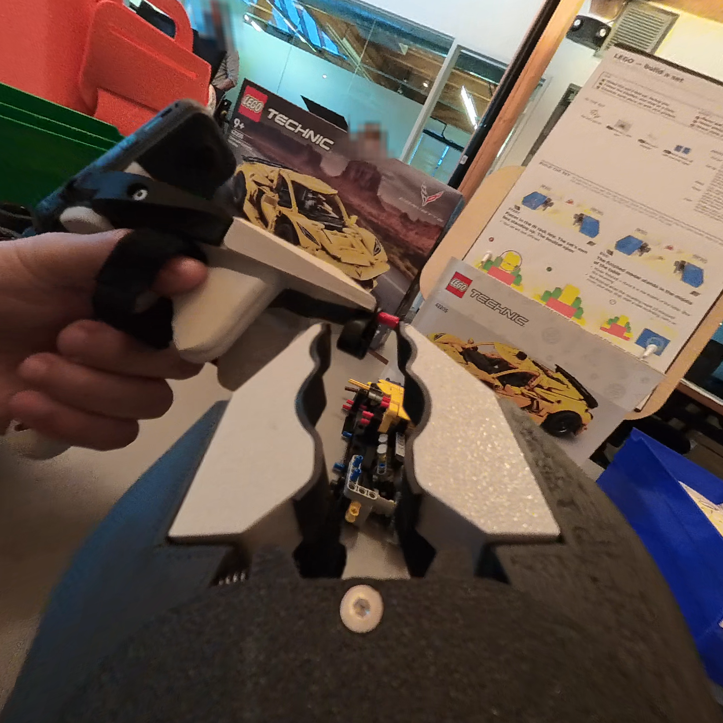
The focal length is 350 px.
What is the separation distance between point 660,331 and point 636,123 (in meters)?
0.289

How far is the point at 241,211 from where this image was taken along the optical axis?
595mm

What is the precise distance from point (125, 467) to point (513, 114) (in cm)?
284.0

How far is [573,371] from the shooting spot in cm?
41.1

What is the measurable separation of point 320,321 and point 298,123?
504 mm

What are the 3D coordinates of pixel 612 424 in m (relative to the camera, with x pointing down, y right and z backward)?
(0.074, 0.295, -0.407)

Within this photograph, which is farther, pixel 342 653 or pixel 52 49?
pixel 52 49

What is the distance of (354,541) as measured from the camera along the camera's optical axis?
25.4cm

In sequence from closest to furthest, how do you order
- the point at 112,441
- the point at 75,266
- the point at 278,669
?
the point at 278,669, the point at 75,266, the point at 112,441

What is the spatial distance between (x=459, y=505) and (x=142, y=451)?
24.2 cm

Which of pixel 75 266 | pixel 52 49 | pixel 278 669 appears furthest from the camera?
pixel 52 49

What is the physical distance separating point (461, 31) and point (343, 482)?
171.33 inches

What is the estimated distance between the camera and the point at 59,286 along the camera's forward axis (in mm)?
146

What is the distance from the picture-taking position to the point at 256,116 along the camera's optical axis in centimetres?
55.4

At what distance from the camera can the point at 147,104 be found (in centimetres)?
66.2

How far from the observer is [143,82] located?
633 millimetres

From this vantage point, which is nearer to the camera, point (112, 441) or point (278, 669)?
point (278, 669)

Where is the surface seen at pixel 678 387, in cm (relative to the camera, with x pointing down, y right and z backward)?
(11.3, 132.3, -144.3)

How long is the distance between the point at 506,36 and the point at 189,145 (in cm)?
415.1

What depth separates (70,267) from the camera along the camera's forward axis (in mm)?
141

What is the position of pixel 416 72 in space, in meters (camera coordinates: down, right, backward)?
(-3.048, 0.599, -3.775)

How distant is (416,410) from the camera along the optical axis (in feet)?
0.344

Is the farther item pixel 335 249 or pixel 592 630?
pixel 335 249
